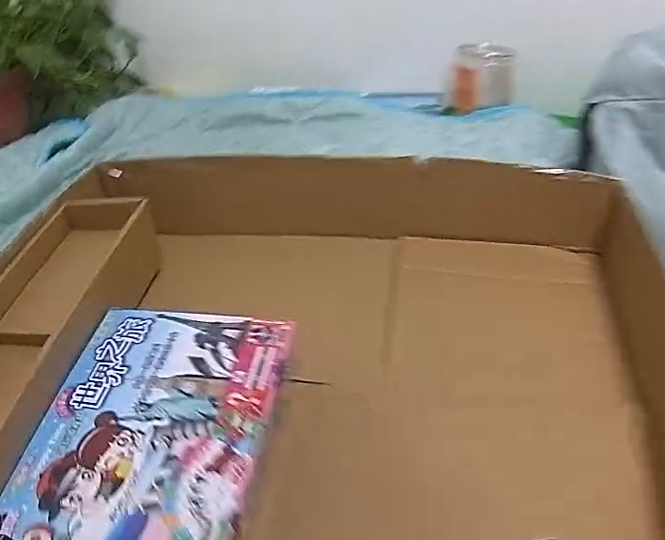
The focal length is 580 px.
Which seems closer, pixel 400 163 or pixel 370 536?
pixel 370 536

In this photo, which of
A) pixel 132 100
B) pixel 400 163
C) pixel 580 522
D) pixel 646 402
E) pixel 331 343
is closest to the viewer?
pixel 580 522

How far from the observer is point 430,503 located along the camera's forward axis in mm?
274

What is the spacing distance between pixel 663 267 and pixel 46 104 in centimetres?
90.4

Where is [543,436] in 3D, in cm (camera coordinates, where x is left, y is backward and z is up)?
(-12.4, -30.6, -9.2)

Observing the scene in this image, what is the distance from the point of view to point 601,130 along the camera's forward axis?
0.480 m

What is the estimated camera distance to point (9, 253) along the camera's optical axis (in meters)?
0.380

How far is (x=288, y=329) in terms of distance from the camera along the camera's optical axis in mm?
341

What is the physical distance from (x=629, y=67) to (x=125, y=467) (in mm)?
542

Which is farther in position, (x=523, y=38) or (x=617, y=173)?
(x=523, y=38)

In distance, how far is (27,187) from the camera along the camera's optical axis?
0.601 meters

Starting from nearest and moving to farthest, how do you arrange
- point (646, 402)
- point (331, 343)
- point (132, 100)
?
1. point (646, 402)
2. point (331, 343)
3. point (132, 100)

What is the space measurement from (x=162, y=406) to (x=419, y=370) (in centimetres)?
15.9

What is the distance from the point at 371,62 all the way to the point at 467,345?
636 mm

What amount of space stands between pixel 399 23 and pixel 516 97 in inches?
8.47

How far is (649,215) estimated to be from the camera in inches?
16.20

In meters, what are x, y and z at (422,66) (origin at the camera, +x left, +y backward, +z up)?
(-0.147, -0.867, 0.327)

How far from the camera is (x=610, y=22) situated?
30.17 inches

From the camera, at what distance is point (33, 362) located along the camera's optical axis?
1.077 feet

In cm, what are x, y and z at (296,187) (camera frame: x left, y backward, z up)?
(2.9, -47.7, 7.0)

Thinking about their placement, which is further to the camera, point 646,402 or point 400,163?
point 400,163

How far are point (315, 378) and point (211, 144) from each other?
463 mm

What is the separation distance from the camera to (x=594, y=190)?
0.422 metres
